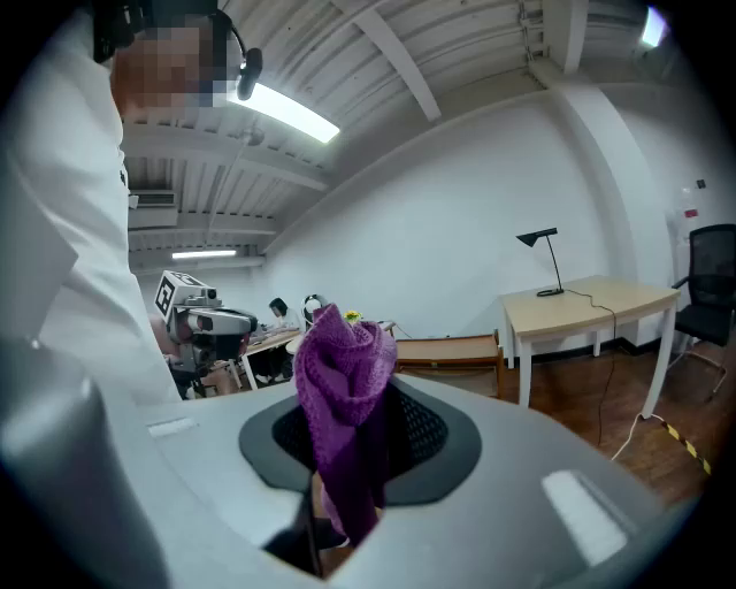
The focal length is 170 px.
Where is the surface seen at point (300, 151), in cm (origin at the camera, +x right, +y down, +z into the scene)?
(-80.5, -167.1, 170.0)

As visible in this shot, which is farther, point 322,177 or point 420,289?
point 322,177

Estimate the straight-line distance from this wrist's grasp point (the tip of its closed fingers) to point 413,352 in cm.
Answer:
91.1

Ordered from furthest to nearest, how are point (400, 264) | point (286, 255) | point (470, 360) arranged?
point (286, 255), point (400, 264), point (470, 360)

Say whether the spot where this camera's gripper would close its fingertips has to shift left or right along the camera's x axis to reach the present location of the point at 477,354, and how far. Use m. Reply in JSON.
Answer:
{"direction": "right", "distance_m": 0.515}

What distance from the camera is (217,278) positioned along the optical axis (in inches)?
138.22

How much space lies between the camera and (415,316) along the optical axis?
6.225 feet

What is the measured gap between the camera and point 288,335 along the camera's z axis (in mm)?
1899

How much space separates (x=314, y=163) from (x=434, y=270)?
2096 millimetres

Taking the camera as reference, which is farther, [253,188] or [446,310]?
[253,188]

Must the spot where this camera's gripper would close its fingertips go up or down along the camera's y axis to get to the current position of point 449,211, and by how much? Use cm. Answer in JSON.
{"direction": "up", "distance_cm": 82.0}

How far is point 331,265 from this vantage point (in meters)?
2.59

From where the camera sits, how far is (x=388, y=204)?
191.6cm

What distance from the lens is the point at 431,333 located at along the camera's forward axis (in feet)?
5.90

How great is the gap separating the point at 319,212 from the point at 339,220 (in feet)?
1.71

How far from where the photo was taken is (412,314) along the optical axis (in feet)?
6.30

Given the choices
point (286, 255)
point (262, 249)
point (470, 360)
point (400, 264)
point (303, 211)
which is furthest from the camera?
point (262, 249)

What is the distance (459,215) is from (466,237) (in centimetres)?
22.5

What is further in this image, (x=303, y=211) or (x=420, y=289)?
(x=303, y=211)

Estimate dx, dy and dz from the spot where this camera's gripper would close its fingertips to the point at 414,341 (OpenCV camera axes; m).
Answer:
(0.324, 0.297, 0.992)

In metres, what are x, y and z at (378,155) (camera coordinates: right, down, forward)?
(0.140, -1.552, 1.727)

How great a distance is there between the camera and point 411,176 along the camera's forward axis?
1695 millimetres

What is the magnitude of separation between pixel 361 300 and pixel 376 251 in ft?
2.29

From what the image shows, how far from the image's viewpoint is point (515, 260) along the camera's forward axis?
1.23 m

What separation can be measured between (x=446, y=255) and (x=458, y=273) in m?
0.21

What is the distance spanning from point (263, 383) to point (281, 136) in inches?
125.64

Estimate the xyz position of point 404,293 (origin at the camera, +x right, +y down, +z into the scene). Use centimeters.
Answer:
(42.8, 6.1, 195.2)
